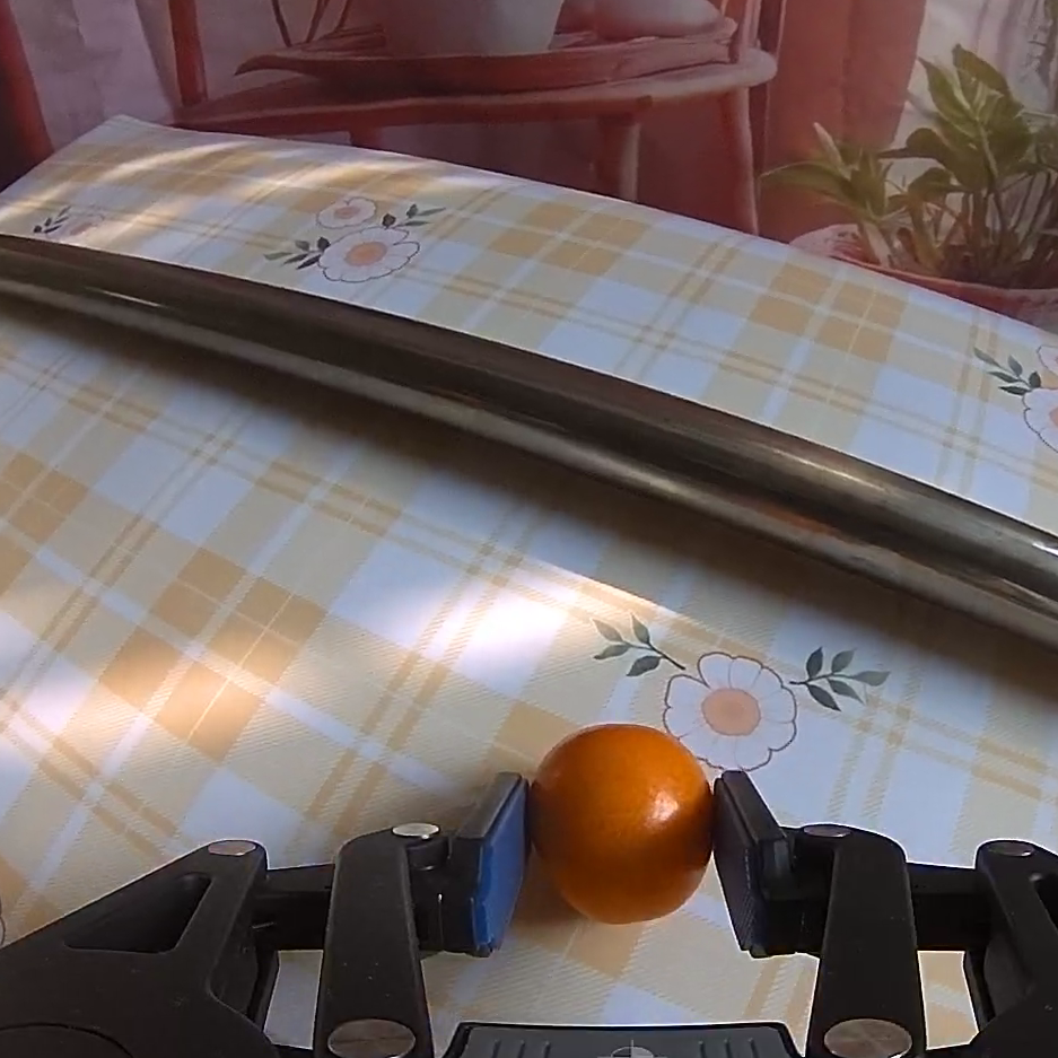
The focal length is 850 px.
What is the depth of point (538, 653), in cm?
20.3
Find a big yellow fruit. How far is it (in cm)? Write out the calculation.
Pixel: (619, 803)
Edge pixels: (621, 724), (621, 923)
Size in the image = 923 − 724 = 199 px
Actual size ≈ 3.4 cm
Distance = focal length × actual size / size in the image = 850 × 3.4 / 199 = 14.5 cm
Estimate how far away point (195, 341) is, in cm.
25.2
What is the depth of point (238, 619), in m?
0.207
